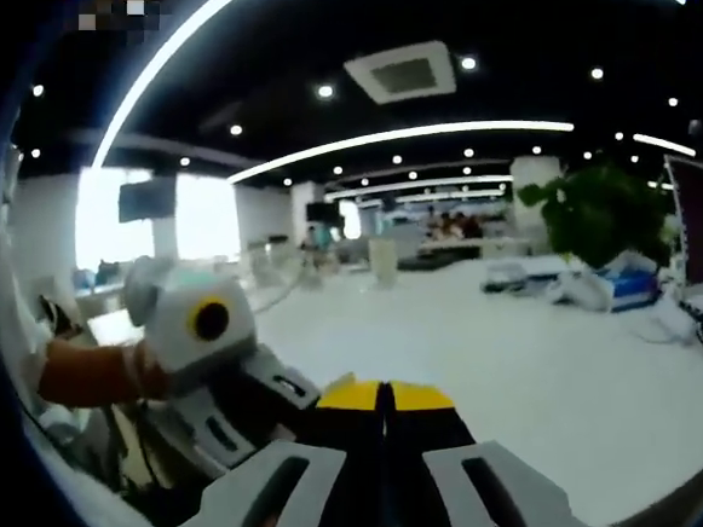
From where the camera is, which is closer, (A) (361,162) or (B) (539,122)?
(B) (539,122)

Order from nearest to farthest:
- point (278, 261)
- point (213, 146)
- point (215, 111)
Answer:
point (278, 261), point (215, 111), point (213, 146)

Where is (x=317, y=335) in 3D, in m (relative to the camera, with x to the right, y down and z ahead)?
(-0.054, 0.111, 0.388)

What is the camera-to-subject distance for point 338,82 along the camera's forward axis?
265.8 centimetres

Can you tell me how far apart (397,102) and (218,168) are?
3.864 metres

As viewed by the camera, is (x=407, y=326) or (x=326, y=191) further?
(x=326, y=191)

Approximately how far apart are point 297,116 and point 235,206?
268.1cm

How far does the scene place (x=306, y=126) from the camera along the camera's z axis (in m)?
3.836

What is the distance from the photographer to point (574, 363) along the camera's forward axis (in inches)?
6.95

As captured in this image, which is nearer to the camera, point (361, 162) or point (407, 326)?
point (407, 326)

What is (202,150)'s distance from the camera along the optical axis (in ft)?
12.656

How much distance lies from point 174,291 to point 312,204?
15.084ft

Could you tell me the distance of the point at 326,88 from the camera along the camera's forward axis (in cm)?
268.3

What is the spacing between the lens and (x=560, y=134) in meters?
3.323

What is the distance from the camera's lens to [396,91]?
255.3 cm

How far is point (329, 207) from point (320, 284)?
397.9 centimetres

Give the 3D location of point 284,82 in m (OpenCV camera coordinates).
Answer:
(-0.891, -2.226, 2.545)

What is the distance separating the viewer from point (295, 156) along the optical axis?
15.440 feet

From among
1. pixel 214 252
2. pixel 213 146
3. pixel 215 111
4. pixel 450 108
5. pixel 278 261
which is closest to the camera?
pixel 278 261

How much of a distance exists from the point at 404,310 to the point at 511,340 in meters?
0.229

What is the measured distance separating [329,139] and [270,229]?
2.578 m

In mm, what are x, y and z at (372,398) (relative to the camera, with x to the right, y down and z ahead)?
(7, 52, 89)

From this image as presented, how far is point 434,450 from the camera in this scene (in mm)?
58
